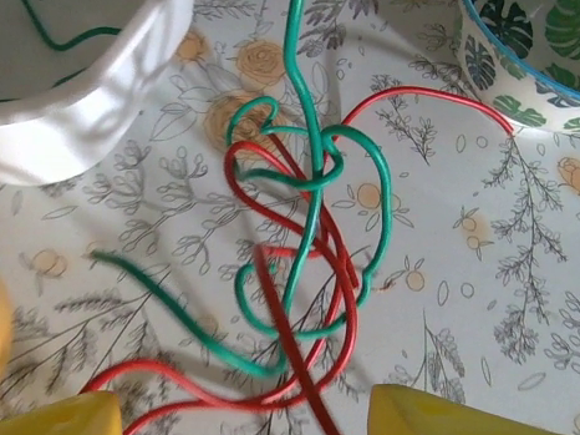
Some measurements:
Question: Between the patterned bowl near (x=543, y=29) and the image centre, which has the smaller pixel x-coordinate, the object or the centre?
Answer: The centre.

Question: Should the camera swing right or left to carry the patterned bowl near (x=543, y=29) away from the centre of the view?
Answer: Left.

